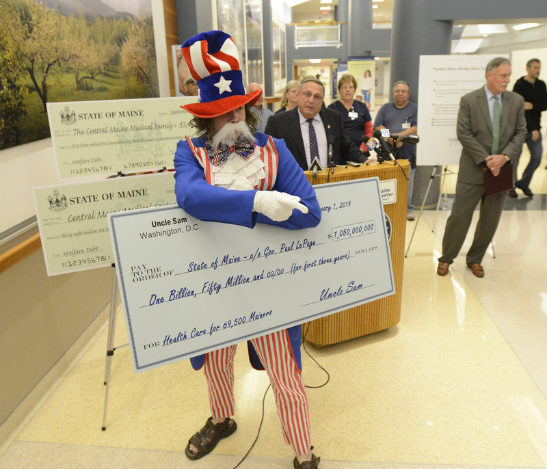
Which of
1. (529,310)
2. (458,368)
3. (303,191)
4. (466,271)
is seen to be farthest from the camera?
(466,271)

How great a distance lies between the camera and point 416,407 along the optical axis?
2314mm

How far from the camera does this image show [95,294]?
3254 millimetres

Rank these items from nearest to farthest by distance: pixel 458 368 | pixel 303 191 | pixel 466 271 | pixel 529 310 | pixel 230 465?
pixel 303 191 → pixel 230 465 → pixel 458 368 → pixel 529 310 → pixel 466 271

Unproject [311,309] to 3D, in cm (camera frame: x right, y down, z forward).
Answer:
(15, 29, 170)

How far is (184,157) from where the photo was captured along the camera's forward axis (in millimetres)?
1562

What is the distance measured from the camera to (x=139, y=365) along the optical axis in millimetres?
1472

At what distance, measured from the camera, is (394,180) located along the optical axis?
2.62 meters

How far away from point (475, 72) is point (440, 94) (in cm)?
37

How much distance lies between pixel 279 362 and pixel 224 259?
51 cm

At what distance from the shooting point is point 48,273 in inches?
80.9

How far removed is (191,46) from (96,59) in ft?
6.80

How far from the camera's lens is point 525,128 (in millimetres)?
3498

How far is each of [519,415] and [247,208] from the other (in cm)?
188

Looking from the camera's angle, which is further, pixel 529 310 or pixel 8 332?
pixel 529 310

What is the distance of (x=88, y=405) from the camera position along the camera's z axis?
8.04ft

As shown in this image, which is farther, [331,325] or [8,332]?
[331,325]

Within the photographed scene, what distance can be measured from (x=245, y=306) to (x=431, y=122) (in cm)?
338

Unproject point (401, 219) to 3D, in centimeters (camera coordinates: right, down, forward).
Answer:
(82, -10, 279)

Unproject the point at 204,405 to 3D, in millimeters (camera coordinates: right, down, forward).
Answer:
(-386, 949, 2418)

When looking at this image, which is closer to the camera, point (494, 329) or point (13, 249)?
point (13, 249)

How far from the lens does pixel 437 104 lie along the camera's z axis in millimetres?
4180

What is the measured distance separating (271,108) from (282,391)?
12393 mm
